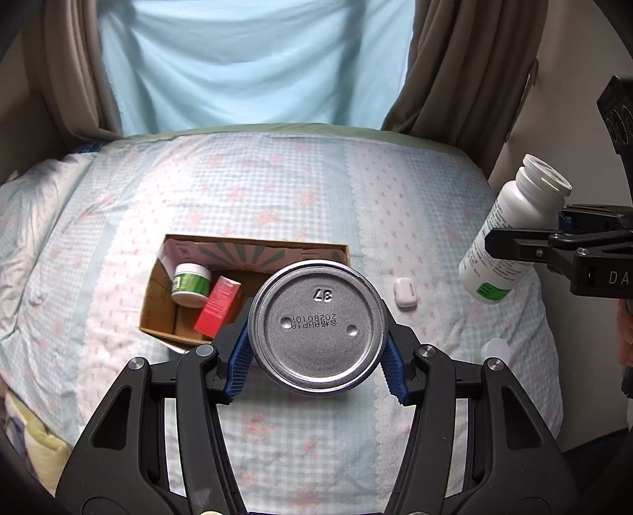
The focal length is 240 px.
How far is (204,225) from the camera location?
0.495 m

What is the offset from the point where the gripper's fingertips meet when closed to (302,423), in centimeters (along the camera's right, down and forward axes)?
(-2.1, 24.4, 17.1)

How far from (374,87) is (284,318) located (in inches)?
39.97

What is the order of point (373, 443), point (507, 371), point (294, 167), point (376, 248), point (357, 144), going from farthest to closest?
point (357, 144), point (294, 167), point (376, 248), point (373, 443), point (507, 371)

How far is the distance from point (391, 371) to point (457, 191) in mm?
690

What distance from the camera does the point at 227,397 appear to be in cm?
6.2

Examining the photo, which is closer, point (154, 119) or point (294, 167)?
point (294, 167)

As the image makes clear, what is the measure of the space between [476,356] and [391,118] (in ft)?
2.653

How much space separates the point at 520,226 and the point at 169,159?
806mm

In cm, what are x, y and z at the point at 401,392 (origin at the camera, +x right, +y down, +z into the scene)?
(2.8, 4.9, 6.5)

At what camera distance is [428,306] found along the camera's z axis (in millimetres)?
430

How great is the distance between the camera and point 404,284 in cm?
43.8

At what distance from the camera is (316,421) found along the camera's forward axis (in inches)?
12.01

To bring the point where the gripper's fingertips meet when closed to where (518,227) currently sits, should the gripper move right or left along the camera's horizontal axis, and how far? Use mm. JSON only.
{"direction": "right", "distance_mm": 121}

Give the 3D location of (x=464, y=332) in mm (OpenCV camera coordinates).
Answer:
(295, 180, 397)

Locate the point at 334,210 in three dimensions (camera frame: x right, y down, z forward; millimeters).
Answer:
(39, -72, 543)

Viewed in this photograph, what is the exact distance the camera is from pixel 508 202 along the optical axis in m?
0.110

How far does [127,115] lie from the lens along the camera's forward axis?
31.99 inches

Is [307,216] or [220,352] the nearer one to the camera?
[220,352]

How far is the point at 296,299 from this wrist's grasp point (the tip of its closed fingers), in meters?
0.047

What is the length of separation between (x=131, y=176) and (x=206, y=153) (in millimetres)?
264

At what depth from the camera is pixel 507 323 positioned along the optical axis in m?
0.396

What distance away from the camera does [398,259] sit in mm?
484

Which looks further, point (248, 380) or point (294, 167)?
point (294, 167)

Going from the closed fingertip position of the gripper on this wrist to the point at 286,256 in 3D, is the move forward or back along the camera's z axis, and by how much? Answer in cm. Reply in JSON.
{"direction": "forward", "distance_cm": 26.2}

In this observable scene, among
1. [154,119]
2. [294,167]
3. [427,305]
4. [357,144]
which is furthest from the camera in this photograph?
[154,119]

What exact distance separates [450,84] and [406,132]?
26.1 cm
